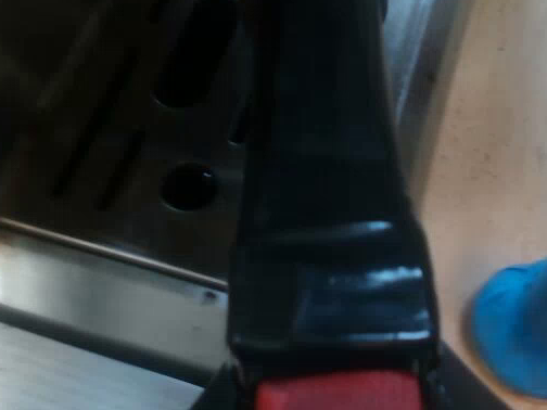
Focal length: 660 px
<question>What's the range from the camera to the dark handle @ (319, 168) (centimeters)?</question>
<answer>9.6 cm or so.</answer>
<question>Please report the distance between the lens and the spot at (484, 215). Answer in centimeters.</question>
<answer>It's about 27.1 cm away.</answer>
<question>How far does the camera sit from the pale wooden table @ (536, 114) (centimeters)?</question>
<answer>Its depth is about 29.7 cm.</answer>
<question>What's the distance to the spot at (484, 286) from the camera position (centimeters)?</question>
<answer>Roughly 24.5 cm.</answer>
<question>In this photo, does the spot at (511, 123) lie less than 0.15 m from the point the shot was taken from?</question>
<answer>no</answer>
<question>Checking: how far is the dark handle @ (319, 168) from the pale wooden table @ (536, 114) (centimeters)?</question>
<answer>The distance is about 23.3 cm.</answer>
